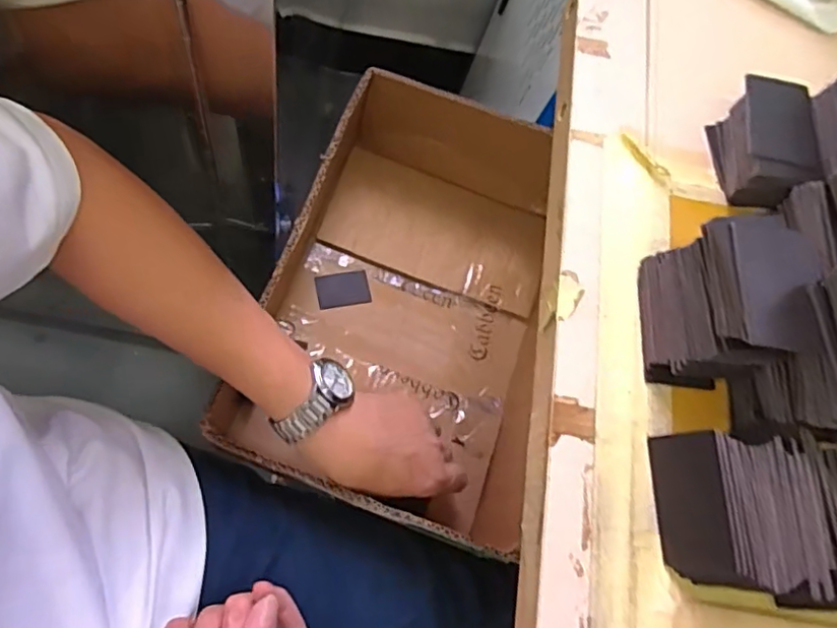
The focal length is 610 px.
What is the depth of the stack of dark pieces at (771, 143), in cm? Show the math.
Opposite edges: (763, 77), (763, 209)
Physical span ≈ 7.1 cm
Span in the image = 209 - 77 = 132 px
Depth = focal length × physical span / span in the image = 610 × 7.1 / 132 = 32.8 cm
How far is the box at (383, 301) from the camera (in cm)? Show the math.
Opposite edges: (503, 115), (354, 506)
Physical span ≈ 39.2 cm
Span in the image = √((503 - 354)² + (506 - 115)²) = 418 px
Depth = focal length × physical span / span in the image = 610 × 39.2 / 418 = 57.2 cm
